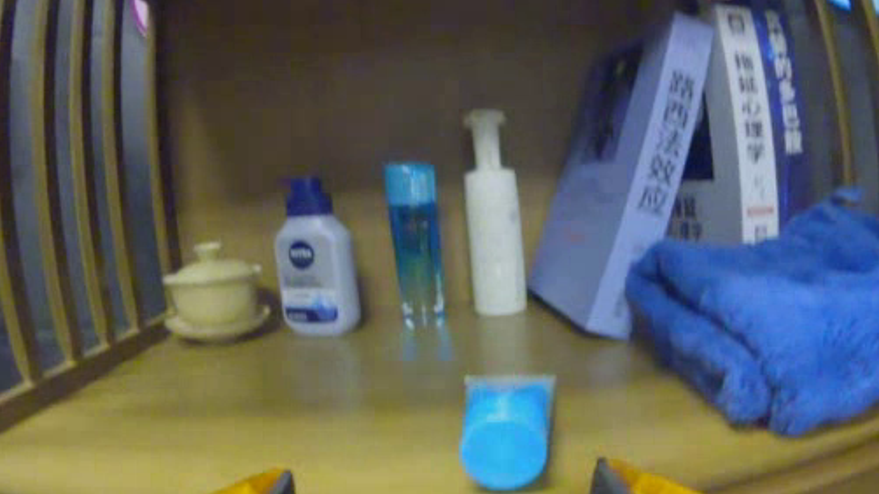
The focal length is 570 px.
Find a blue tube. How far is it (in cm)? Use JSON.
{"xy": [508, 431], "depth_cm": 18.4}
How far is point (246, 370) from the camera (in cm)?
35.9
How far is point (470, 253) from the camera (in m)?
0.52
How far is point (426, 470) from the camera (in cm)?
21.3
